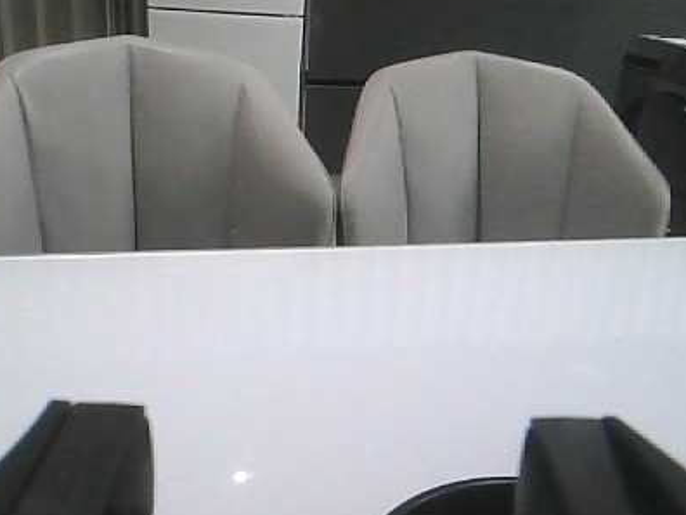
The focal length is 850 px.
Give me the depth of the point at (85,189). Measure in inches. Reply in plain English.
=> 43.7 inches from the camera.
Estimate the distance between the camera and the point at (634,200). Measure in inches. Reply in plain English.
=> I'd estimate 47.7 inches.
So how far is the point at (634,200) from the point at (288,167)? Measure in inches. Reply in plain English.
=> Approximately 19.6 inches.
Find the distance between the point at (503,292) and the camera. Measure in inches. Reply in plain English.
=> I'd say 33.7 inches.
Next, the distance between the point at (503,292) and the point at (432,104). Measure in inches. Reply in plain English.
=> 18.1 inches
